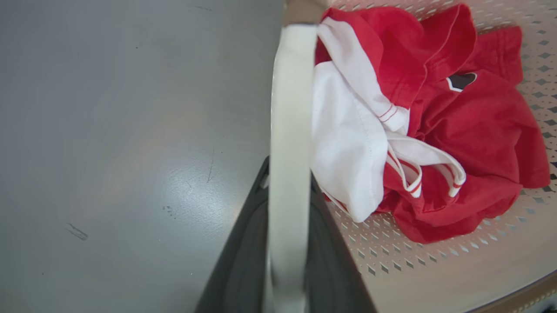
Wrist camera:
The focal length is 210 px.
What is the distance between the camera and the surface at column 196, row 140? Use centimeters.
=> Approximately 20.8 centimeters
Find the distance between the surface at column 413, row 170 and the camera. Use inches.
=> Approximately 5.7 inches
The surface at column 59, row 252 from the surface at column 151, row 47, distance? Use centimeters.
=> Approximately 22.8 centimeters
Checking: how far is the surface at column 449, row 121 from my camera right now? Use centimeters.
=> Approximately 17.9 centimeters
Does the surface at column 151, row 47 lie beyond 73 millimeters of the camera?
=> Yes
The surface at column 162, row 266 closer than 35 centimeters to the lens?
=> Yes
